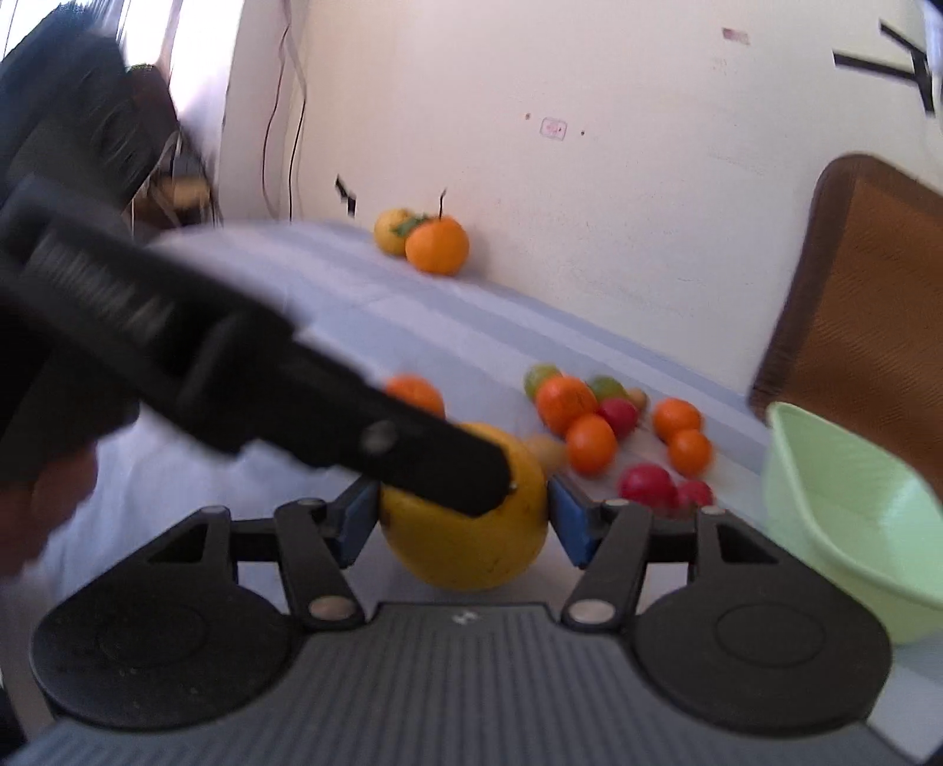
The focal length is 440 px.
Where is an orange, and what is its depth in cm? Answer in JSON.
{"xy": [564, 397], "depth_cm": 26.5}
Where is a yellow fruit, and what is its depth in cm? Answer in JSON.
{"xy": [388, 237], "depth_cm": 57.3}
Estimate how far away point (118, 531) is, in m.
0.151
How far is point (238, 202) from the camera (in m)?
0.755
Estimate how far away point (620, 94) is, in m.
0.412
